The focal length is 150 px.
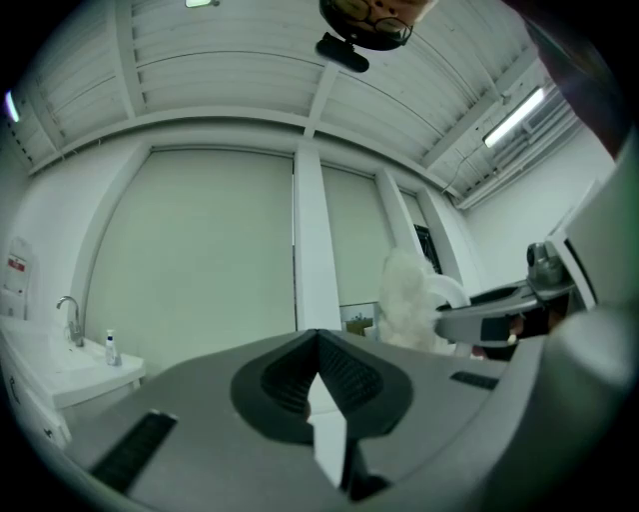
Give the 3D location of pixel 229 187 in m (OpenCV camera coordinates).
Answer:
(-0.740, -0.541, 1.044)

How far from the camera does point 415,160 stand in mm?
1933

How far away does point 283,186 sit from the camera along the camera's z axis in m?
1.24

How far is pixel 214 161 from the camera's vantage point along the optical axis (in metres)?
1.08

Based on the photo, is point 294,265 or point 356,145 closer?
point 294,265

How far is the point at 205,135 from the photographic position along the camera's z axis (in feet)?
3.23

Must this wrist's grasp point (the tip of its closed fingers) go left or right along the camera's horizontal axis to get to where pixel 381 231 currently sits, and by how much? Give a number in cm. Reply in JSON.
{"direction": "right", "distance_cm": 60.7}

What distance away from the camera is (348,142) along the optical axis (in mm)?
1605

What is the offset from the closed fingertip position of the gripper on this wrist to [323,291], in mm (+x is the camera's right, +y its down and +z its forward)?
(7, 155, 733)

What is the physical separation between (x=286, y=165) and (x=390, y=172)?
138.3cm

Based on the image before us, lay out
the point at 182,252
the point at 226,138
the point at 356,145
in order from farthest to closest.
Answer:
the point at 356,145
the point at 226,138
the point at 182,252

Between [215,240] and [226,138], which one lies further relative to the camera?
[226,138]

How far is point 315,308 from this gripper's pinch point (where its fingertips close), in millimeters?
718

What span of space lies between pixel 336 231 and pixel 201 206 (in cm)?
107.7

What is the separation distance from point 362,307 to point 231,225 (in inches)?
44.92

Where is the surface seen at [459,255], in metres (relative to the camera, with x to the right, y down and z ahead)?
(1.951, 0.010, 1.687)

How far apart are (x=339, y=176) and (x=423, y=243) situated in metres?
1.47

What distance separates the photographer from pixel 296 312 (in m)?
0.90

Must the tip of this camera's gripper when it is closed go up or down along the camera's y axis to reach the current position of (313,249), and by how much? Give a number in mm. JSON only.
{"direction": "up", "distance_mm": 86}

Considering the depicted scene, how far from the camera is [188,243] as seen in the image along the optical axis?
2.594 ft

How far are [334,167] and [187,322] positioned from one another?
1.90 m

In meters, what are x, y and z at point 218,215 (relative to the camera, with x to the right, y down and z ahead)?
(-0.734, -0.280, 0.935)

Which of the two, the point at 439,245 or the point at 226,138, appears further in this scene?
the point at 439,245

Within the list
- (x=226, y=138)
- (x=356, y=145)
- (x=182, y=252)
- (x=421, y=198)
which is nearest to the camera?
(x=182, y=252)

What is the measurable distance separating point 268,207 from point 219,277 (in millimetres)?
622

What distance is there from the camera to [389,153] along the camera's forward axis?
1.62 metres

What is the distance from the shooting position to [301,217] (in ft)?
3.22
